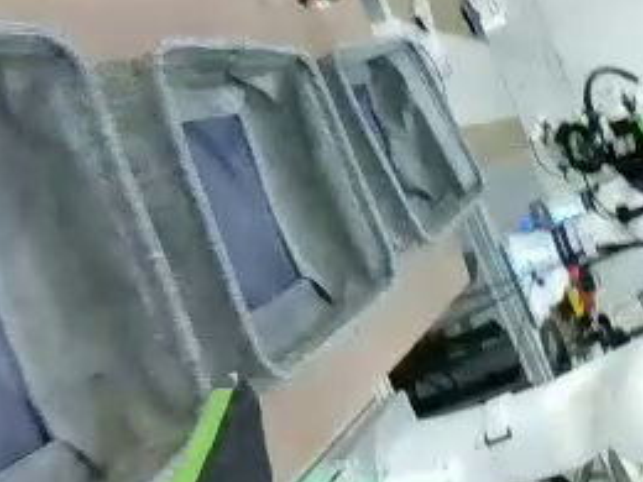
Need the farther of the spot at (228, 228) and the spot at (518, 441) from the camera. Answer: spot at (518, 441)
the depth at the spot at (537, 317) in mm? Just the number. Answer: 2031
Relative to the spot at (60, 243), how far back does the spot at (241, 124) sit in mm? Just the number. Answer: 295
In this picture, how far from the camera is the spot at (164, 441) in mm? Just the number. Answer: 450
For this image, determine the depth of the spot at (21, 374). I need it in mm. Just the number. Answer: 447
What is the true 3D distance from the spot at (21, 374) to the spot at (60, 243) in mm? Just the number. Answer: 73
